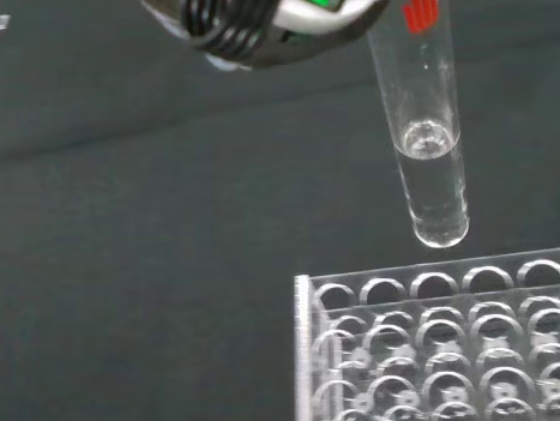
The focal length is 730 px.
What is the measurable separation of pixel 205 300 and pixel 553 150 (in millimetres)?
232

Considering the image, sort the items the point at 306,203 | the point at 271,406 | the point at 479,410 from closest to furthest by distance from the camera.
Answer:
the point at 479,410 < the point at 271,406 < the point at 306,203

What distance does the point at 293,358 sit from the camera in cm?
41.8

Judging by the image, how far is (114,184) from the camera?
0.535 meters

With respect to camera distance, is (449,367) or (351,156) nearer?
(449,367)

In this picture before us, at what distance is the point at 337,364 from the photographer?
39.9cm

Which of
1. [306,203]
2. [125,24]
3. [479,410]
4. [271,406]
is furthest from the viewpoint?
[125,24]

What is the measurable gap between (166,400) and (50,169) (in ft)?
0.741

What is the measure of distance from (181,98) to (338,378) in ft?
0.895

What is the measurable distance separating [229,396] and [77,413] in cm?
9.4

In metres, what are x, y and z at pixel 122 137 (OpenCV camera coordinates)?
(-0.121, -0.056, 0.562)

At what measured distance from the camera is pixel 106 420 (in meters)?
0.427

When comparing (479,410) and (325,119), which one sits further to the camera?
(325,119)

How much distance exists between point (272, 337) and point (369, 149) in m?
0.145

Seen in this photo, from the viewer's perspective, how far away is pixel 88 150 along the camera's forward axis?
0.564 metres

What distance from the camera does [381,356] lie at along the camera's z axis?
397 millimetres

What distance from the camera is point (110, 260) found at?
0.495 meters

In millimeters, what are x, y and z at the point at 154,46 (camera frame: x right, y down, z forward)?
(-106, -139, 615)

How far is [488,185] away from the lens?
0.447 metres

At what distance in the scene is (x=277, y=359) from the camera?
420 mm

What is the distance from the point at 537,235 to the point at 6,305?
1.126 feet

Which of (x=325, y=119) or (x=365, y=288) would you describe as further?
(x=325, y=119)

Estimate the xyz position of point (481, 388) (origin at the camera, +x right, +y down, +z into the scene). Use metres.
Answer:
(0.102, 0.090, 0.375)
